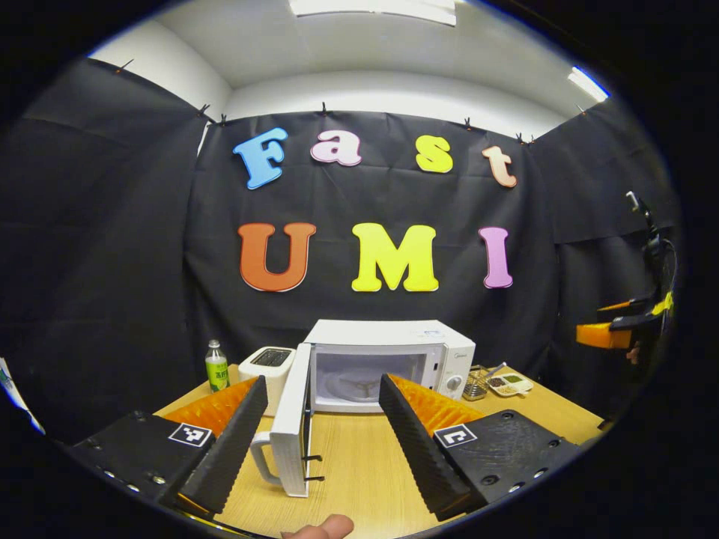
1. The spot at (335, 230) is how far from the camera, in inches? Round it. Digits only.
37
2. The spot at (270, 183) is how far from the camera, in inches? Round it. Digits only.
37
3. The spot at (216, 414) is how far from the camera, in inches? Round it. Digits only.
3
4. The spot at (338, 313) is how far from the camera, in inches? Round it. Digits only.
37
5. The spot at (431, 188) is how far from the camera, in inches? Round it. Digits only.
39
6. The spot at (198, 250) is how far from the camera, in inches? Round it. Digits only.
33
